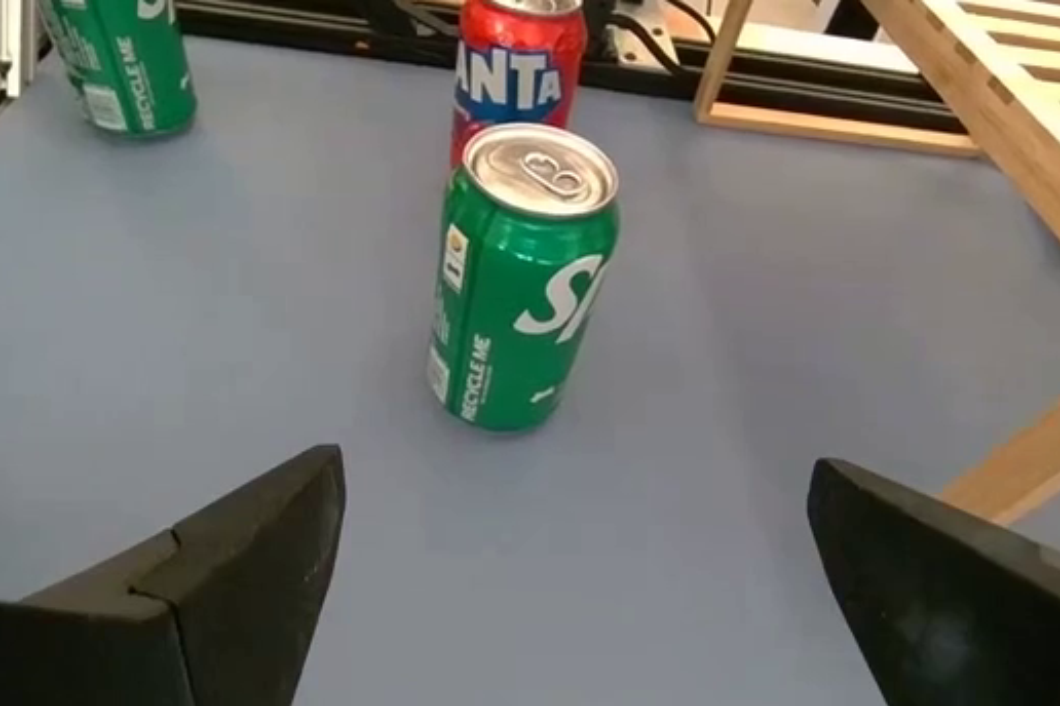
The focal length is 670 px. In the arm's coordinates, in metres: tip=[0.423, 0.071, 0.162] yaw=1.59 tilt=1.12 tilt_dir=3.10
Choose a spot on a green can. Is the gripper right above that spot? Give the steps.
Green can: pixel (520, 278)
Where the gripper would land: below the image
Offset right in the image ≈ -0.006 m
Offset up in the image ≈ 0.120 m
Image right, in the arm's axes = (cos(yaw), sin(yaw)) = (cos(1.59), sin(1.59)) = (-0.019, 1.000)
Image up, in the arm's axes = (-sin(yaw), cos(yaw)) = (-1.000, -0.019)
Move = offset right * image right + offset up * image up = -0.006 * (-0.019, 1.000) + 0.120 * (-1.000, -0.019) = (-0.120, -0.008) m
New position = tip + move = (0.423, 0.071) + (-0.120, -0.008) = (0.303, 0.063) m
Distance to move = sqrt((-0.120)^2 + (-0.008)^2) = 0.120 m
Lined up (within 0.02 m)? 0.120 >= 0.02, so no
